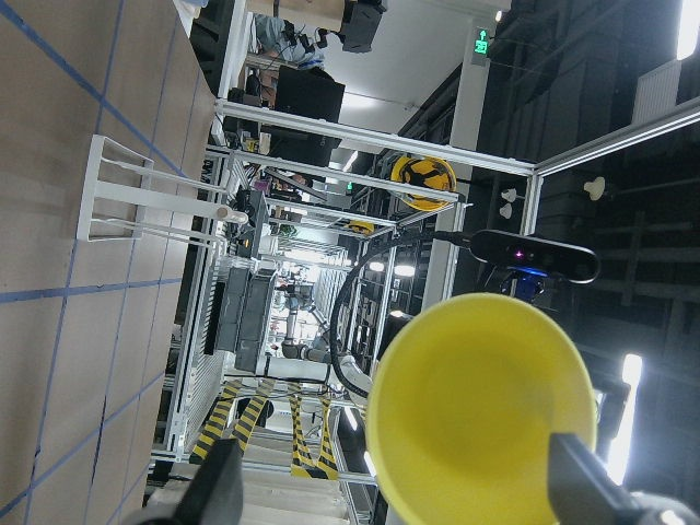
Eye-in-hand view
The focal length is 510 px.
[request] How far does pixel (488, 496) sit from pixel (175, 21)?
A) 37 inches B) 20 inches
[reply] A) 37 inches
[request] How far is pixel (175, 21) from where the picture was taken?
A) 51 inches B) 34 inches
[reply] B) 34 inches
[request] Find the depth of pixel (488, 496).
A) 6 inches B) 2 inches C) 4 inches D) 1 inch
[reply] A) 6 inches
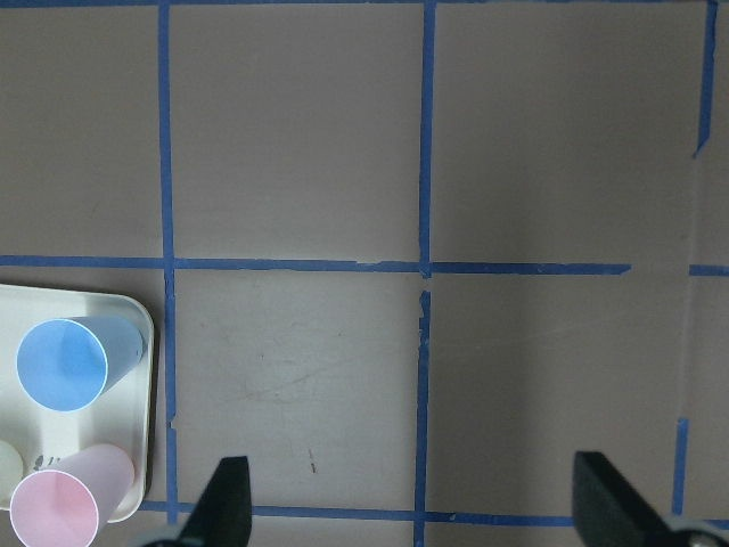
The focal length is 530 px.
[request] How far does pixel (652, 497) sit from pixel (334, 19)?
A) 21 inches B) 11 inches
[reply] A) 21 inches
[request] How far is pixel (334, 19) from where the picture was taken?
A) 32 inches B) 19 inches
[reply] B) 19 inches
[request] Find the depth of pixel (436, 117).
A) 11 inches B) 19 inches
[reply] B) 19 inches
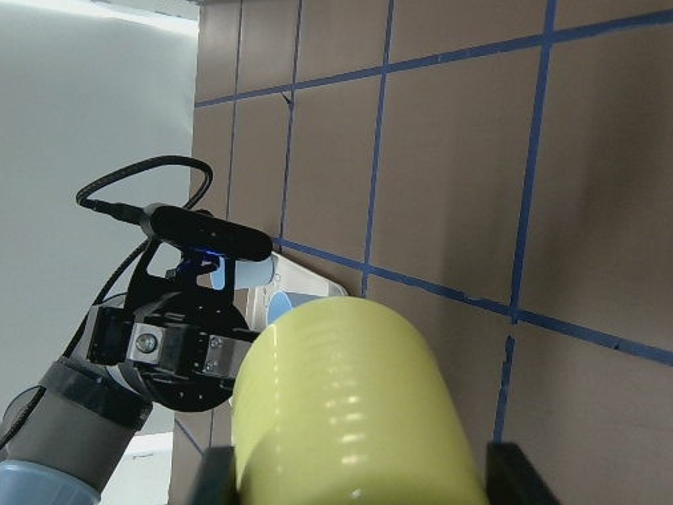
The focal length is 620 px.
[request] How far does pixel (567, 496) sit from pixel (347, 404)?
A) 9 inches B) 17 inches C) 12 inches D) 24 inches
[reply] B) 17 inches
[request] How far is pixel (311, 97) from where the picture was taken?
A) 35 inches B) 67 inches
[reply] A) 35 inches
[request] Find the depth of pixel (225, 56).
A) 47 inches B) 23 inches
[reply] A) 47 inches
